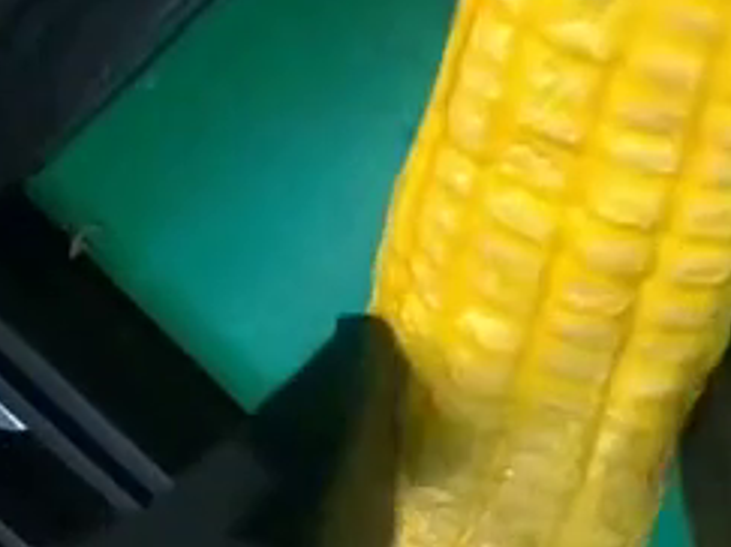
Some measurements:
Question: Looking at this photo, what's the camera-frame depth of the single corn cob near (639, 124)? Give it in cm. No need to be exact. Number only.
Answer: 8

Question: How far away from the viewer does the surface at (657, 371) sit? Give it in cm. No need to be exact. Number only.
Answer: 9

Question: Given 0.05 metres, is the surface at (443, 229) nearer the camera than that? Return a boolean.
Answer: False

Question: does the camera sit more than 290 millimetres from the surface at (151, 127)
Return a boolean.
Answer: False

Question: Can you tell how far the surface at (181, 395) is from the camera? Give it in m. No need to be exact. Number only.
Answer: 0.17

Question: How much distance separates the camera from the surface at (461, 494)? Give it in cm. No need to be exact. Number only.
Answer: 10

